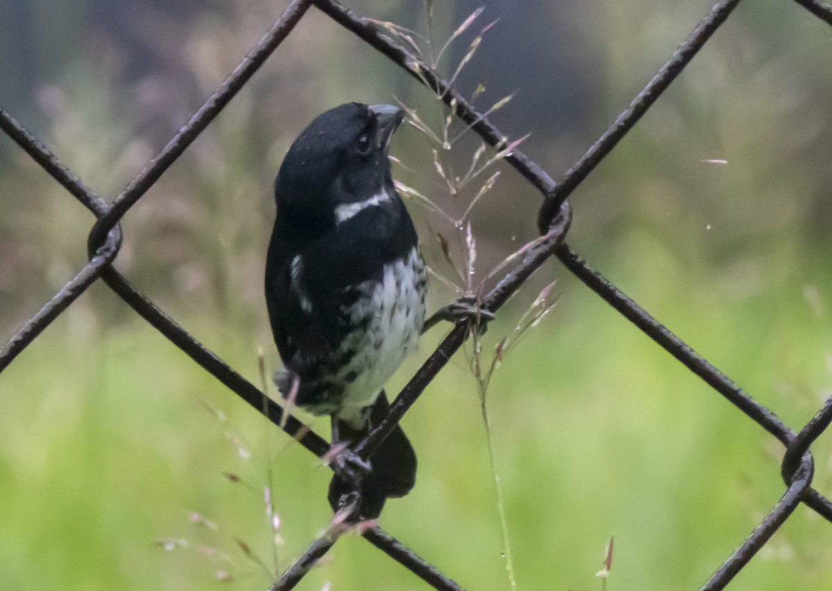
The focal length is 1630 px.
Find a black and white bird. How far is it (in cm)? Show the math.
Location: (345, 286)
Edge pixels: (335, 109), (362, 515)
Apparent size = sqrt((362 - 335)^2 + (515 - 109)^2) = 407 px
Actual size: about 9.5 cm
Depth = focal length * actual size / apparent size = 1630 * 9.5 / 407 = 38.0 cm
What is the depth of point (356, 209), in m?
0.376
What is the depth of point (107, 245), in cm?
28.5
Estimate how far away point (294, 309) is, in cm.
38.0
